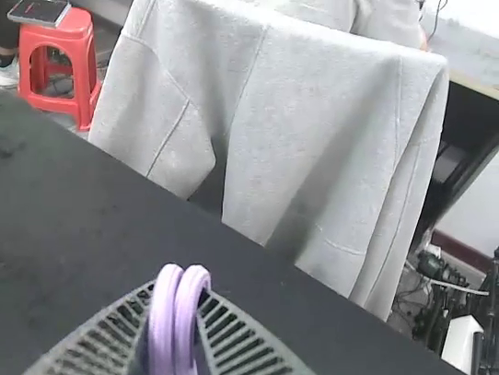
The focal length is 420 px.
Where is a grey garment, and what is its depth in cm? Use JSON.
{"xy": [318, 119], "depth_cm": 63.9}
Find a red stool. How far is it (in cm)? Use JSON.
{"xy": [72, 37], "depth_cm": 175.6}
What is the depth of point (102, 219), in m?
0.561
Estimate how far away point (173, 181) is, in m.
0.759
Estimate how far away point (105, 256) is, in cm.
52.0
